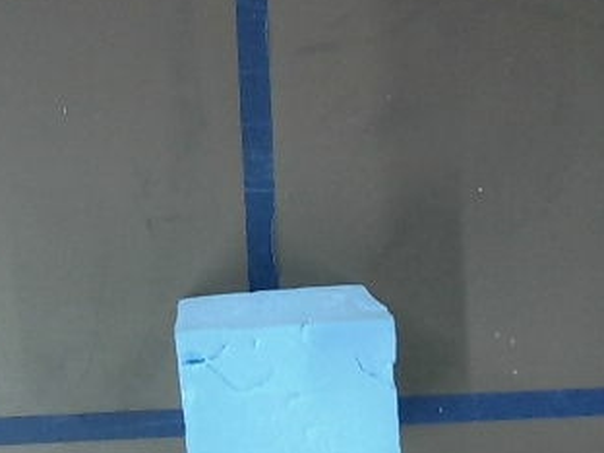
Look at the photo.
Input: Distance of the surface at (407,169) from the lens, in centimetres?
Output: 30 cm
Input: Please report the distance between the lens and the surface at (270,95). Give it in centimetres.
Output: 29 cm
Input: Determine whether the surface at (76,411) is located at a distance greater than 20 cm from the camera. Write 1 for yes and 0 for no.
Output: 1
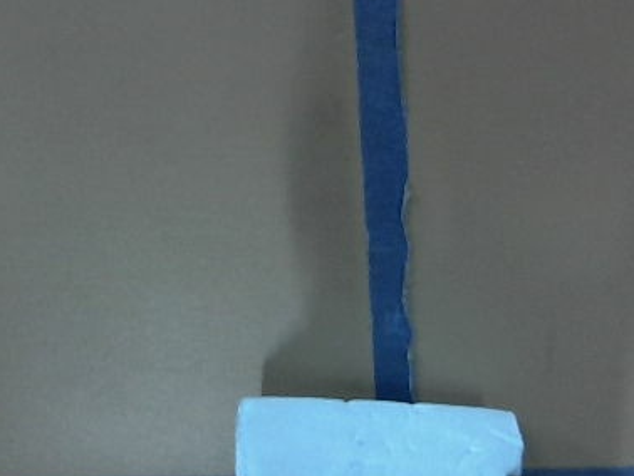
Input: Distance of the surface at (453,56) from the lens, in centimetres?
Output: 17 cm
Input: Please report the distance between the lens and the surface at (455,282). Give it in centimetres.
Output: 18 cm
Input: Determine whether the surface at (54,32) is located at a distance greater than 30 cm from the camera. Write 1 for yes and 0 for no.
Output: 0
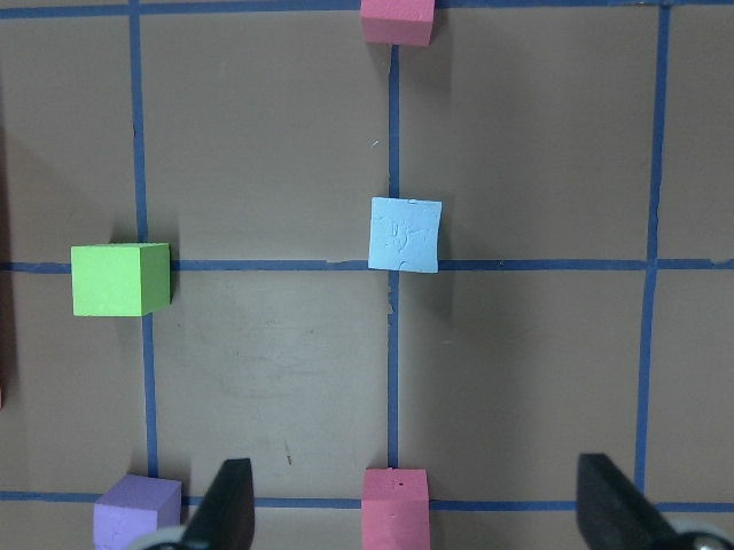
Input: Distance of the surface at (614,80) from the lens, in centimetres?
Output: 48 cm
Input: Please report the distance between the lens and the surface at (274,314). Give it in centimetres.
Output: 51 cm
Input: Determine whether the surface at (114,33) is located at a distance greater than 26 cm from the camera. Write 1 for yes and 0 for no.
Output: 1
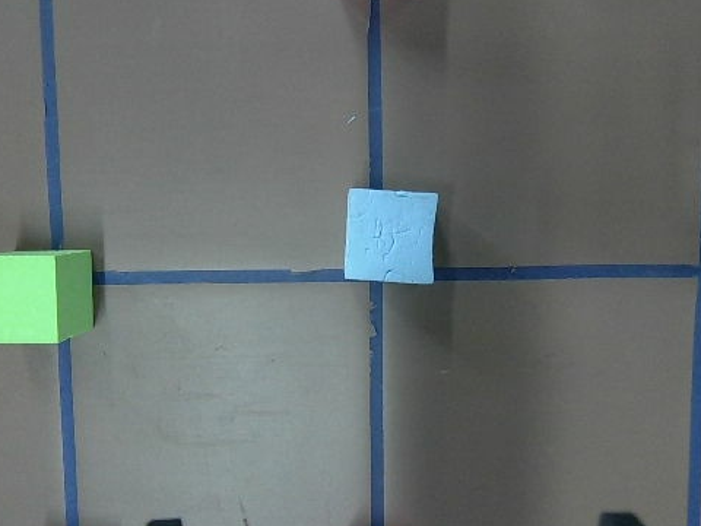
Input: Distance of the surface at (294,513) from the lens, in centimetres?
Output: 52 cm
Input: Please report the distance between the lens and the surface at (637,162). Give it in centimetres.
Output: 49 cm
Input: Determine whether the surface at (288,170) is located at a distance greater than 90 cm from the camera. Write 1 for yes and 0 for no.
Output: 0
